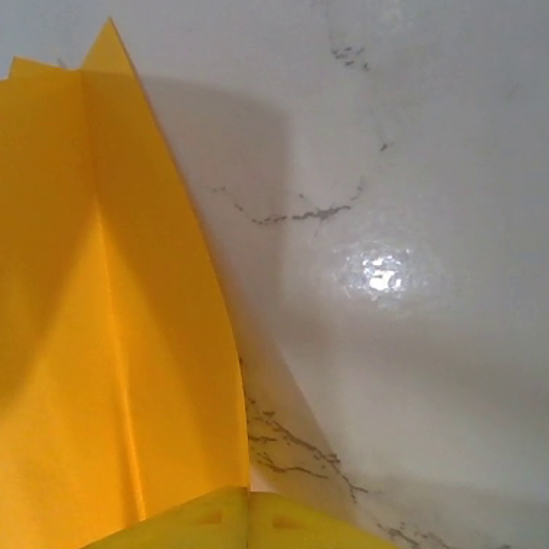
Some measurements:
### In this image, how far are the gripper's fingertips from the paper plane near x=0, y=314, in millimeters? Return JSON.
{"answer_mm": 60}

